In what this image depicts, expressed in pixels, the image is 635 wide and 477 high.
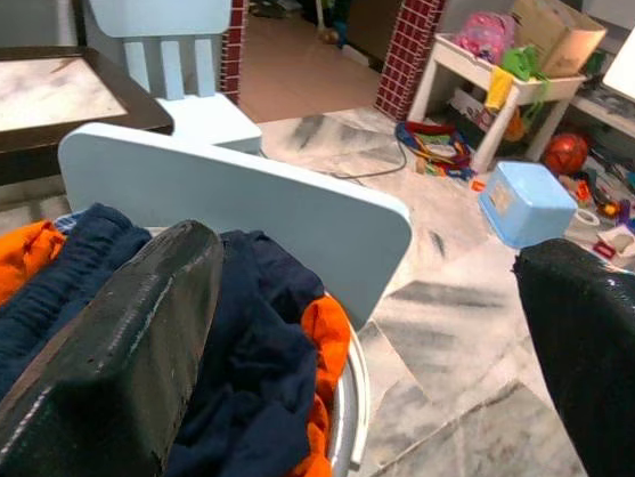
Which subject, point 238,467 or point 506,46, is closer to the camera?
point 238,467

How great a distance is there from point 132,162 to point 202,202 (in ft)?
0.268

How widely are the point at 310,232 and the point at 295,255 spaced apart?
0.112 ft

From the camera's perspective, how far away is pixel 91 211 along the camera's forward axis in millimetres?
395

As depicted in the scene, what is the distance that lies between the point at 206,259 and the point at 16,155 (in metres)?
0.845

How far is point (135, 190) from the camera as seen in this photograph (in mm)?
500

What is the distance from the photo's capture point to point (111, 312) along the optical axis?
6.5 centimetres

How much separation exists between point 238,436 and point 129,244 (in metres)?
0.180

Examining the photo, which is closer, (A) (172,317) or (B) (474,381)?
(A) (172,317)

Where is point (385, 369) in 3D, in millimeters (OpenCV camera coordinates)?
(165, 315, 1093)

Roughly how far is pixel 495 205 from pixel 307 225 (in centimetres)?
129.1

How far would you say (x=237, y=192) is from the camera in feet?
1.597

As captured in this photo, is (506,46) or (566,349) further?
(506,46)

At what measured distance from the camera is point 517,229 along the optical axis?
150.2cm

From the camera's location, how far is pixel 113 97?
94.1 centimetres

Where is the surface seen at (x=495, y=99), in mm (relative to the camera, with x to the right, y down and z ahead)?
(682, -531, 1731)

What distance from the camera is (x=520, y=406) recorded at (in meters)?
1.073

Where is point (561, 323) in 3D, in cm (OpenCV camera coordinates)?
(4.5, 1.6, 8.2)

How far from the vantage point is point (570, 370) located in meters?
0.079

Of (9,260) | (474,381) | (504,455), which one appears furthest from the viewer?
(474,381)

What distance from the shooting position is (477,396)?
1.075 metres

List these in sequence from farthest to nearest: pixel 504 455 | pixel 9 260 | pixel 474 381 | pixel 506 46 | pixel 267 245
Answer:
pixel 506 46 → pixel 474 381 → pixel 504 455 → pixel 267 245 → pixel 9 260

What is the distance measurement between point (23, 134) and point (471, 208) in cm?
138.4
